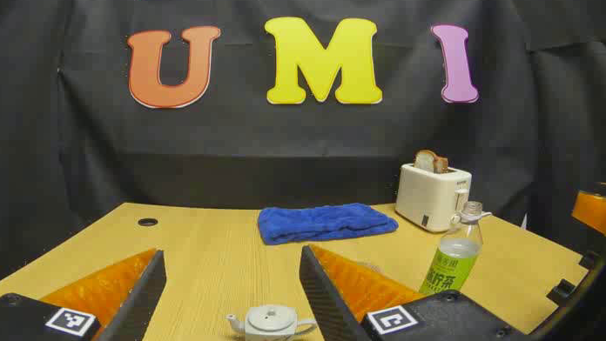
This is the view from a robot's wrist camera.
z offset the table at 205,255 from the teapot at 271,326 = 0.272 m.
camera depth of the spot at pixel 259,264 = 0.508 m.
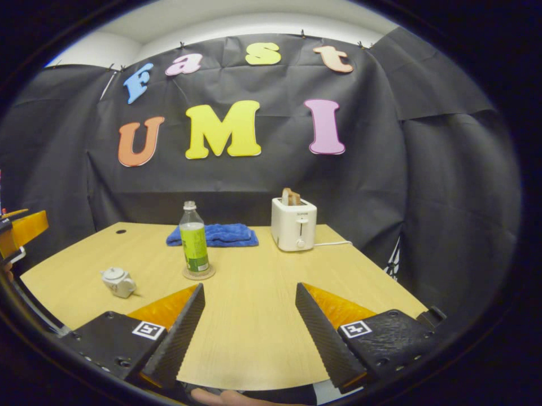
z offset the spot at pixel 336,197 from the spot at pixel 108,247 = 0.307 m.
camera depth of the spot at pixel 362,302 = 0.306 m.
